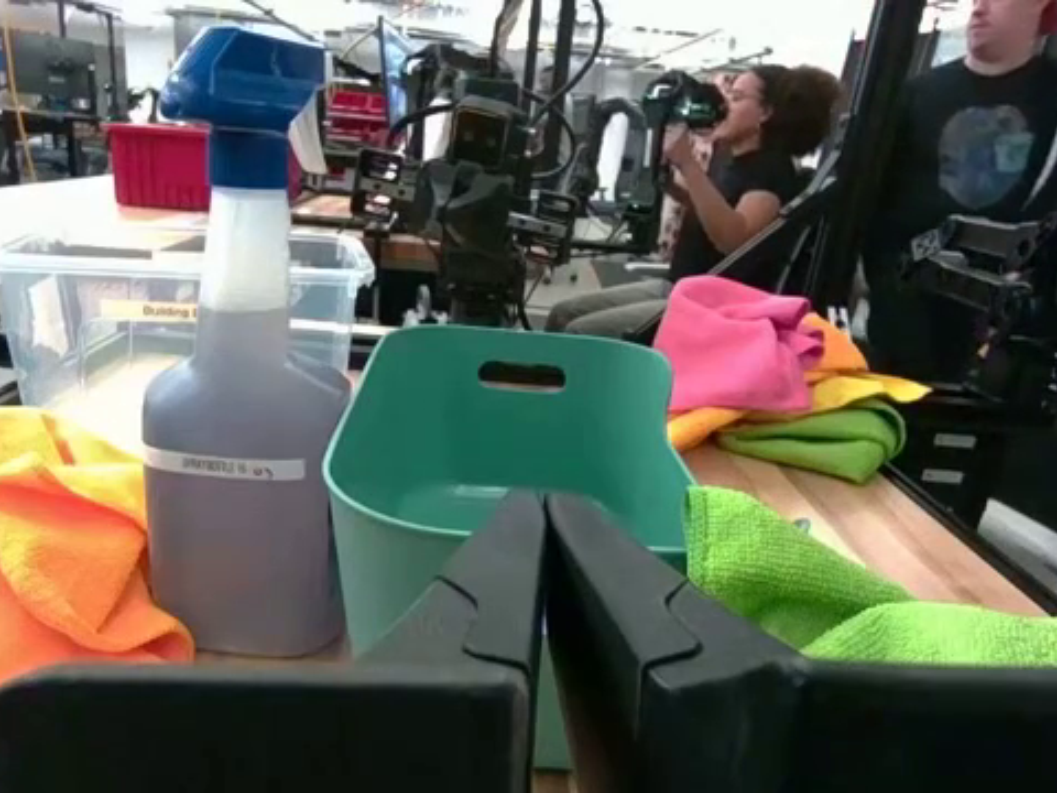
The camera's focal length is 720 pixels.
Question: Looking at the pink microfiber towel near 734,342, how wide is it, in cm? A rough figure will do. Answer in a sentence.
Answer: The estimated width of the pink microfiber towel near 734,342 is 15 centimeters.

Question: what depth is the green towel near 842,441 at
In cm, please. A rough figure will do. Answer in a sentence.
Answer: The z-distance from the camera to the green towel near 842,441 is 62 centimeters.

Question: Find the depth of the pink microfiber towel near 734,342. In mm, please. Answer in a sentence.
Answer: The camera sees the pink microfiber towel near 734,342 at a depth of 652 millimeters.

